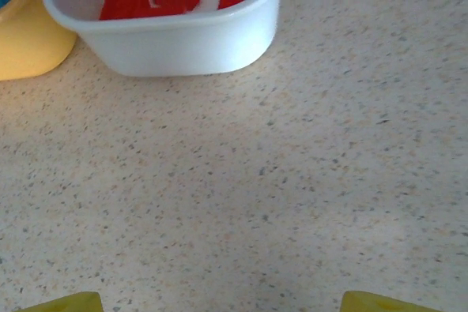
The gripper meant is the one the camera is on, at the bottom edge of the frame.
the white tub at (220, 41) distance (gripper tips)	0.163 m
the yellow tub at (17, 43) lateral offset from jaws	0.143 m left
end effector approach distance the yellow tub at (17, 43)	0.172 m
